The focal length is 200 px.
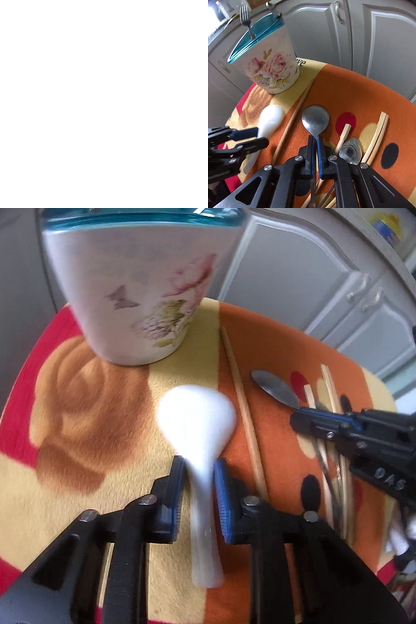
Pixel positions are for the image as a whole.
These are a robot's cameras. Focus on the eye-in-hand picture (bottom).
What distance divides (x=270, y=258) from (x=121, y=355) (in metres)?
0.43

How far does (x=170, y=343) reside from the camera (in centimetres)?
13.8

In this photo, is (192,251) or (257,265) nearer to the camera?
(192,251)

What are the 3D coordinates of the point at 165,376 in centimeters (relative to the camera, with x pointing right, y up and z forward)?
(-3.2, 3.1, 14.7)

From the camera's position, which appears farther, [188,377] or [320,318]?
[320,318]

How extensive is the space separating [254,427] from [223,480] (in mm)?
64

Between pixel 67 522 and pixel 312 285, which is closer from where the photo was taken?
pixel 67 522

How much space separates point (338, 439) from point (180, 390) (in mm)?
120

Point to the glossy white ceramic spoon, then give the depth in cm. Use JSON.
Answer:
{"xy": [197, 432], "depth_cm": 12.6}

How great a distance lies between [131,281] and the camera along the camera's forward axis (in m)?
0.07

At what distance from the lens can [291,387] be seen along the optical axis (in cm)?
18.0

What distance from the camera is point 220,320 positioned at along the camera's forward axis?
190 mm

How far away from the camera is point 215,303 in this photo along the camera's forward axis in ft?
0.66

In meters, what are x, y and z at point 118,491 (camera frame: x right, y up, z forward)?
(-0.055, -0.047, 0.107)

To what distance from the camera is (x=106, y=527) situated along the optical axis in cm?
6.3

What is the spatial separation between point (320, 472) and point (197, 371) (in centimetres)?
14.2

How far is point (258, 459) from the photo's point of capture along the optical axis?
0.455 feet

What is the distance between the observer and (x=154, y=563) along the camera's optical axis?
0.10 m
